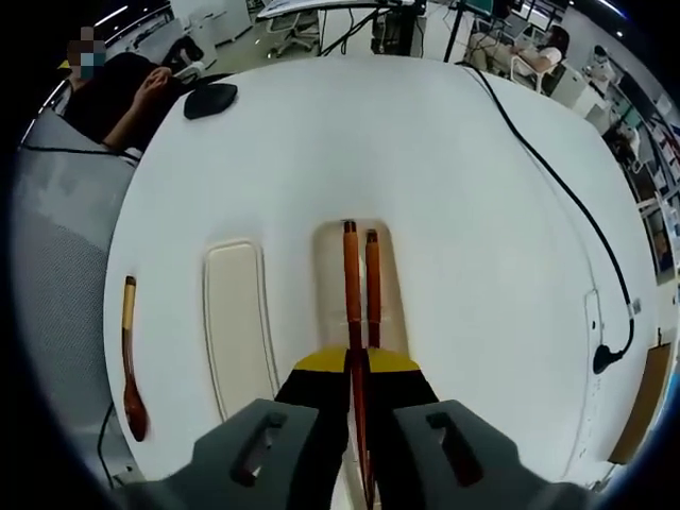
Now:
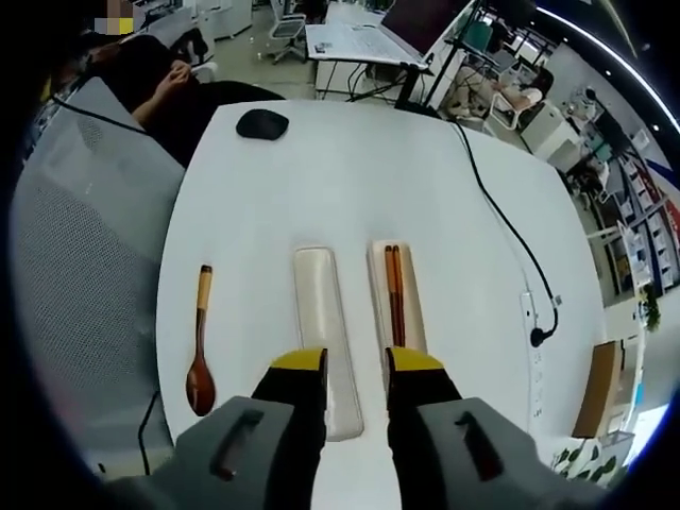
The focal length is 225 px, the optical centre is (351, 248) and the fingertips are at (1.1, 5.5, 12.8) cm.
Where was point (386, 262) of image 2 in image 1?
[344, 246]
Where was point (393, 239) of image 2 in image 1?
[364, 216]
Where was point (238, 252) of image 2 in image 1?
[158, 257]
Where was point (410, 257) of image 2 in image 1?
[390, 240]
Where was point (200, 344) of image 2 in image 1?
[128, 370]
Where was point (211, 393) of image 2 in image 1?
[143, 421]
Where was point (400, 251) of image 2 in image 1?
[377, 234]
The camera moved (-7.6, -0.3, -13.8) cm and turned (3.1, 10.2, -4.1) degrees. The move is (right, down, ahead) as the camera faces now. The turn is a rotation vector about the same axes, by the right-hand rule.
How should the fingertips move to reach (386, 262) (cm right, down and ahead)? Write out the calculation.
Match in image 1: (344, 246)
Lens distortion: small
Without the rotation = (344, 246) rotated by (-3.1, -10.2, 4.1) degrees = (303, 256)
Parallax in x = 303 - 386 = -83 px
Pixels from centre = 303 - 351 = -48 px
Depth = (focal length * move right - pixels from centre * move ahead) / parallax = (225 * (-7.6) - (-48) * (-13.8)) / (-83) = (-1710 - 662.4) / (-83) = -2372.4 / (-83) = 28.6 cm
Right of the camera = (x - centre x) * depth / focal length = (386 - 351) * 28.6 / 225 = 4.4 cm
Down from the camera = (y - centre y) * depth / focal length = (262 - 248) * 28.6 / 225 = 1.8 cm
Offset = (right, down, depth) - fingertips = (4.4, 1.8, 28.6) - (1.1, 5.5, 12.8) = (3.3, -3.7, 15.8) cm
Between the fingers? no
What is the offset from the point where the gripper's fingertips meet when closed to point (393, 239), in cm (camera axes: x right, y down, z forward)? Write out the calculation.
Match in image 1: (364, 216)
Lens distortion: small
Without the rotation = (364, 216) rotated by (-3.1, -10.2, 4.1) degrees = (326, 228)
Parallax in x = 326 - 393 = -67 px
Pixels from centre = 326 - 351 = -25 px
Depth = (focal length * move right - pixels from centre * move ahead) / parallax = (225 * (-7.6) - (-25) * (-13.8)) / (-67) = (-1710 - 345) / (-67) = -2055 / (-67) = 30.7 cm
Right of the camera = (x - centre x) * depth / focal length = (393 - 351) * 30.7 / 225 = 5.7 cm
Down from the camera = (y - centre y) * depth / focal length = (239 - 248) * 30.7 / 225 = -1.2 cm
Offset = (right, down, depth) - fingertips = (5.7, -1.2, 30.7) - (1.1, 5.5, 12.8) = (4.6, -6.7, 17.9) cm
Between the fingers? no
